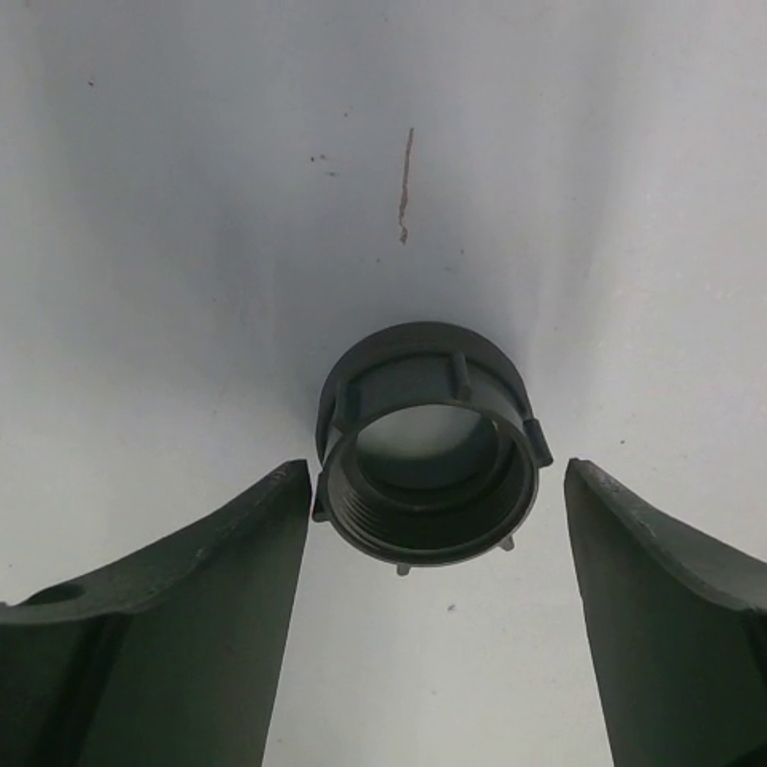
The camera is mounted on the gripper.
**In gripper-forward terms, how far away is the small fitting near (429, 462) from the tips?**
Approx. 1 cm

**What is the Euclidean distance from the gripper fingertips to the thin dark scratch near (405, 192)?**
Approx. 6 cm

